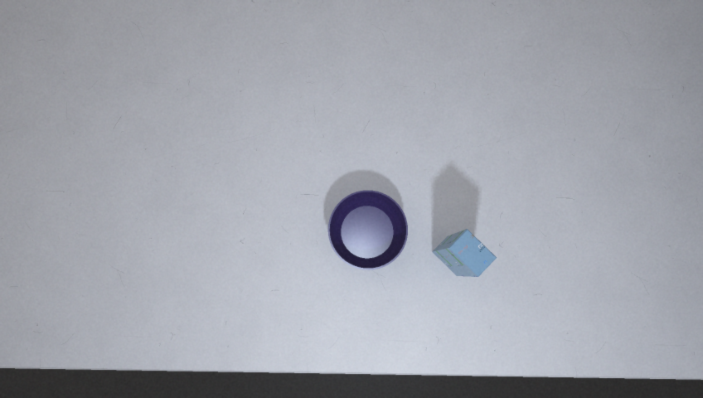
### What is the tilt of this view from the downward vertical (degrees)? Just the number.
8

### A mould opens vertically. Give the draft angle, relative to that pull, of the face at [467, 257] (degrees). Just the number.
89

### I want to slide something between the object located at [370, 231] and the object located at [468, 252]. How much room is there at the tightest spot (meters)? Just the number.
0.034

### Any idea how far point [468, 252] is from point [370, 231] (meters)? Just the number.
0.132

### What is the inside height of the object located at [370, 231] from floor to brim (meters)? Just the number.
0.030

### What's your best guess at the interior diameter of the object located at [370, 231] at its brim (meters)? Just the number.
0.082

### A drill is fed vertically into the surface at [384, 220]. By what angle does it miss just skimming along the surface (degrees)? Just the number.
89

